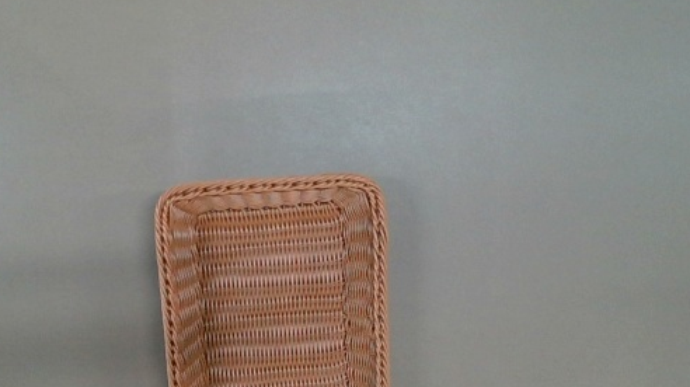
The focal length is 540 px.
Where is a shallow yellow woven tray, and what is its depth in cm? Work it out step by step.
Location: (274, 264)
Opposite edges: (166, 335), (386, 322)
Size in the image = √((386 - 166)² + (335 - 322)²) = 220 px
Actual size ≈ 24.0 cm
Depth = focal length · actual size / size in the image = 540 · 24.0 / 220 = 58.9 cm
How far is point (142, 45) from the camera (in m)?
0.60
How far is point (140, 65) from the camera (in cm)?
60.4
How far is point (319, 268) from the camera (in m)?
0.64
